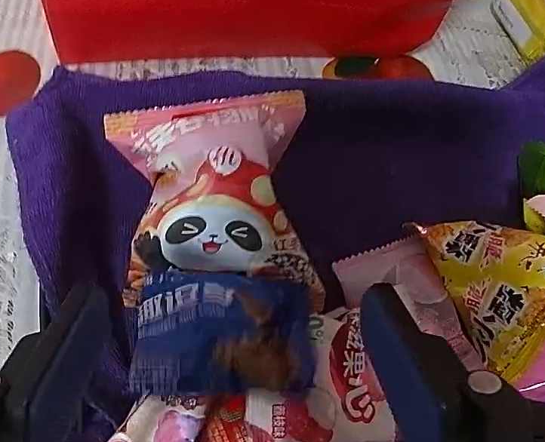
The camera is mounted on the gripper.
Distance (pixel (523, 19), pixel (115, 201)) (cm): 32.1
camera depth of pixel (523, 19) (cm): 29.9
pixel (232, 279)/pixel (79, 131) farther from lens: pixel (79, 131)
